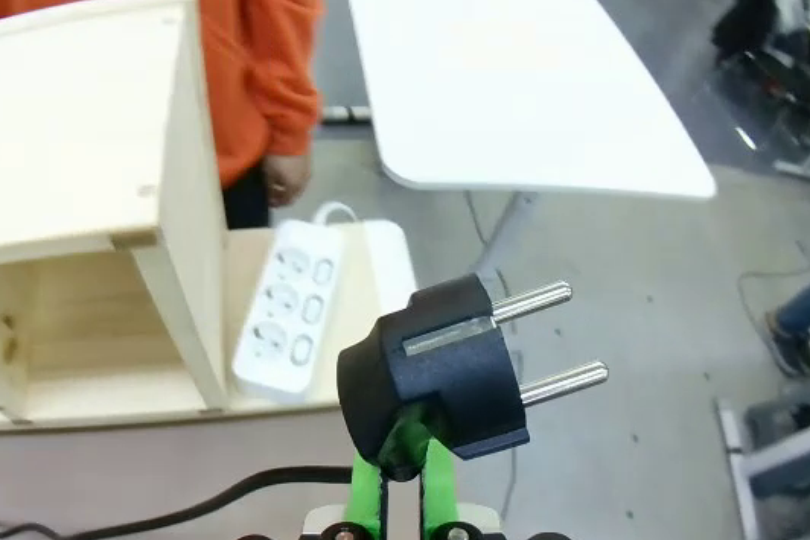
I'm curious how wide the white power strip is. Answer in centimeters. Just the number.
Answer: 7.1
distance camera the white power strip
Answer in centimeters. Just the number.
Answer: 48.5
